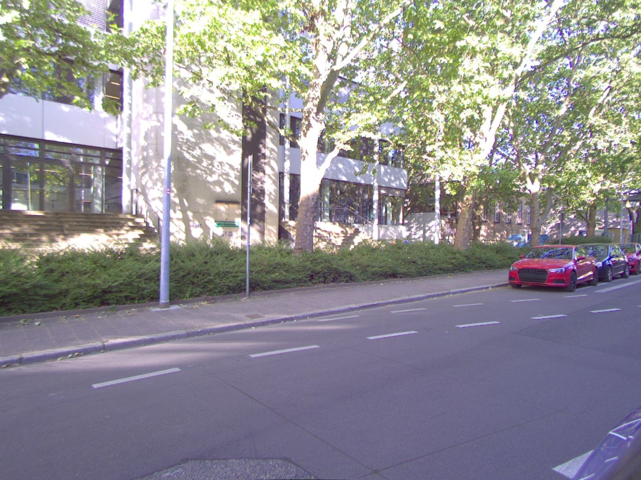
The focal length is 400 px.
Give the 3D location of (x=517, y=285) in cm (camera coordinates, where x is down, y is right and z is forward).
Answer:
(148, 658, 1369)

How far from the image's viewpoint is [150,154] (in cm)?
1618

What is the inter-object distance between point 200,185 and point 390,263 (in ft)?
29.4

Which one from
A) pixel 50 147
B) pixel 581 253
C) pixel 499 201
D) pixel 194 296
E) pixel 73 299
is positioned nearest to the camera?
pixel 73 299

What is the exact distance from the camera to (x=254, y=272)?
9.90m

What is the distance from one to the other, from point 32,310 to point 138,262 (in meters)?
2.28

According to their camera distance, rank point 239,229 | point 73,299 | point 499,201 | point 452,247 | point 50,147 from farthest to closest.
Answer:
point 499,201
point 50,147
point 239,229
point 452,247
point 73,299

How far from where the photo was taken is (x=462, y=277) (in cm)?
1460

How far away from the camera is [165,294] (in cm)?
783

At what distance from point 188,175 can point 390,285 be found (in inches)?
388

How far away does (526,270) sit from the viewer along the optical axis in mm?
12925

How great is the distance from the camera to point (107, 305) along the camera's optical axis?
7.35m

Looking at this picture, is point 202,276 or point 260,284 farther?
point 260,284

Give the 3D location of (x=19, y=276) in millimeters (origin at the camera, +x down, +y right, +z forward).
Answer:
(624, -5310, 6781)

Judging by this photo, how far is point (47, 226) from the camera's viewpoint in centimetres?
1306

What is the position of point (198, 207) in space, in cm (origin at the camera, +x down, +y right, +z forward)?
(-133, -527, 1692)

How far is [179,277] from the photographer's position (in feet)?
29.0

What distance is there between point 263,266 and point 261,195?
9.44 meters

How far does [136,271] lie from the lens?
8.19 m

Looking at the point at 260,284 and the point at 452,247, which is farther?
the point at 452,247

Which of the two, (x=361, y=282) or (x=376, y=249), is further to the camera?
(x=376, y=249)

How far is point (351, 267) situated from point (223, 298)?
475 centimetres

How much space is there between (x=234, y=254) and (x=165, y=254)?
1949mm
